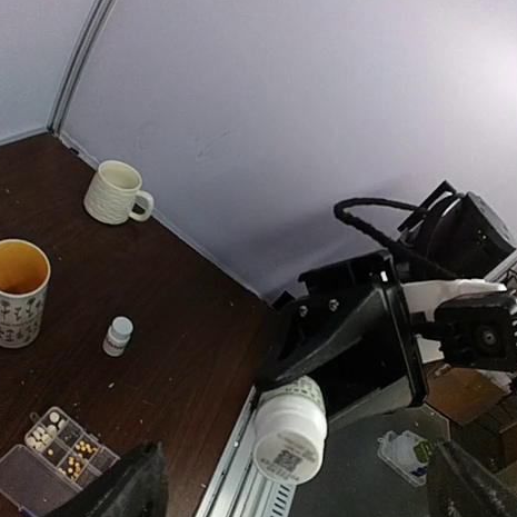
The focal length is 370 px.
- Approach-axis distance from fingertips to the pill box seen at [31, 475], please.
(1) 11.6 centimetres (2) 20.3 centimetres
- (1)
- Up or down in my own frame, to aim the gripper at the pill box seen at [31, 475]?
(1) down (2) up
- (1)
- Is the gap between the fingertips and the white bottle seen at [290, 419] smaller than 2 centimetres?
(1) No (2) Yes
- (1)
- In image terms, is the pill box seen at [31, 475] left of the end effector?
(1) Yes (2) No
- (1)
